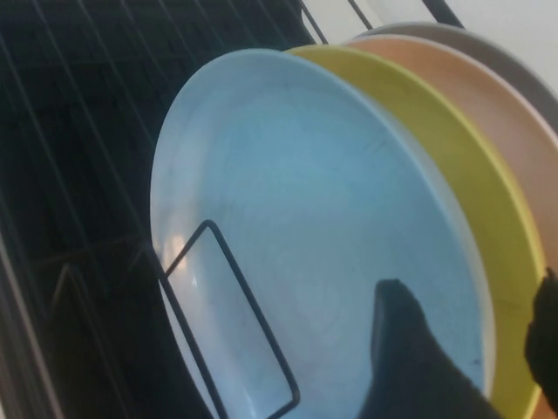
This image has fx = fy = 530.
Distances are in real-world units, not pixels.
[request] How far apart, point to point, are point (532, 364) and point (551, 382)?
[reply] 0.008 m.
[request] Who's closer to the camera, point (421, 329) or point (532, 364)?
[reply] Point (421, 329).
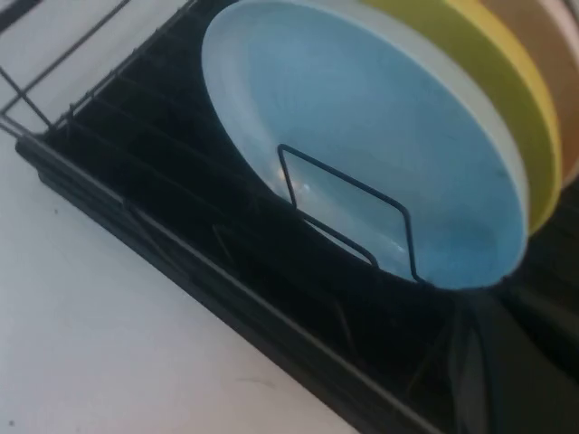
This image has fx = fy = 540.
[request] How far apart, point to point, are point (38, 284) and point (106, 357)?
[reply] 0.090 m.
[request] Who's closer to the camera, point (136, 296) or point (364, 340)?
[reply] Point (364, 340).
